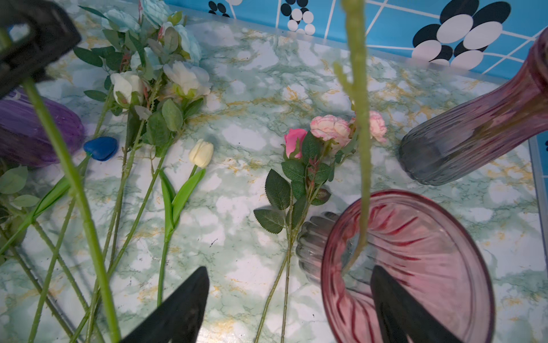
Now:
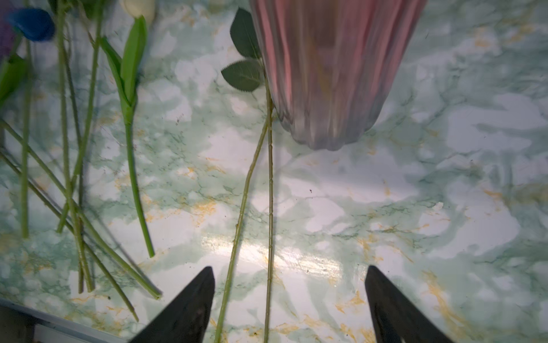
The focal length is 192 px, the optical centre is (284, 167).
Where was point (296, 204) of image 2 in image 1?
[302, 326]
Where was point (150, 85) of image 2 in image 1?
[193, 210]
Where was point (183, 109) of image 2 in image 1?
[217, 235]
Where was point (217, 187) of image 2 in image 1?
[237, 306]
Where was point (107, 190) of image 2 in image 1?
[128, 301]
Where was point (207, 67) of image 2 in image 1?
[242, 205]
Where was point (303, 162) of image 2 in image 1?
[308, 290]
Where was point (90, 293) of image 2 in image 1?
out of view
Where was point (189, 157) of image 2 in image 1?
[217, 276]
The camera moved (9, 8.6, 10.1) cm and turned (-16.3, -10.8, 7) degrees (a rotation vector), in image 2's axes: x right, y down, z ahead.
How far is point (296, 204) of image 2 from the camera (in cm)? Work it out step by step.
In image 1: (302, 326)
Lens distortion: small, but non-square pixels can throw off triangulation
Depth by eye ~ 21.9 cm
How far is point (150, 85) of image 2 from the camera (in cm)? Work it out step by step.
In image 1: (193, 210)
Lens distortion: small
Corrected for the turn = (193, 210) rotated by (16.3, 10.8, -7) degrees = (238, 161)
Parallax in x = 238 - 150 = 88 px
Pixels from centre = 238 - 284 = -46 px
Depth = (focal length * move right - pixels from centre * move ahead) / parallax = (192 * 9 - (-46) * 10.1) / 88 = (1728 - (-464.6)) / 88 = 2192.6 / 88 = 24.9 cm
